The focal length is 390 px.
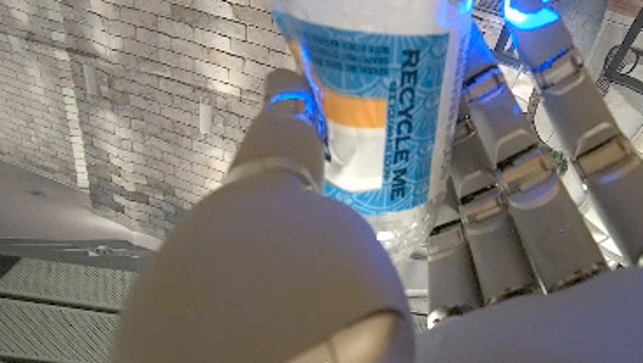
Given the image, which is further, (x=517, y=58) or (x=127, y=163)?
(x=127, y=163)

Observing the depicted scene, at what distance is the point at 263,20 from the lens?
50.4 cm

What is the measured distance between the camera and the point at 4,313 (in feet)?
4.99

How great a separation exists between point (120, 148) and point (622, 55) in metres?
0.69

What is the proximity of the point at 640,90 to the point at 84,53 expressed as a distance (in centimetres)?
70.8

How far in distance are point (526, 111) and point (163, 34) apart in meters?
0.47

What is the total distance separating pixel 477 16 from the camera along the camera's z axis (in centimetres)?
45.8

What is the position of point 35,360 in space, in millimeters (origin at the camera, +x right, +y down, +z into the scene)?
(-826, 500, 1393)

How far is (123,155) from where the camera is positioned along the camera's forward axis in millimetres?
630

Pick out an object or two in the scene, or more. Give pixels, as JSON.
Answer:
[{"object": "bottle", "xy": [372, 56]}]

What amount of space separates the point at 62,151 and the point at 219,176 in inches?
8.01

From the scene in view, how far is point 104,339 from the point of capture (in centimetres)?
145.7

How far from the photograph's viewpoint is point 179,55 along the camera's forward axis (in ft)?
1.77

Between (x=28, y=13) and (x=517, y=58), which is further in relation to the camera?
(x=28, y=13)

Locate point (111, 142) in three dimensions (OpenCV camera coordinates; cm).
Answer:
(-27.5, -4.7, 62.1)

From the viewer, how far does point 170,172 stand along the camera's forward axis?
2.086ft

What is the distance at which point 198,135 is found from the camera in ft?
1.96

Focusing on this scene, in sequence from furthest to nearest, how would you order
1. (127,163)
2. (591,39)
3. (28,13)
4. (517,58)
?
1. (127,163)
2. (28,13)
3. (517,58)
4. (591,39)
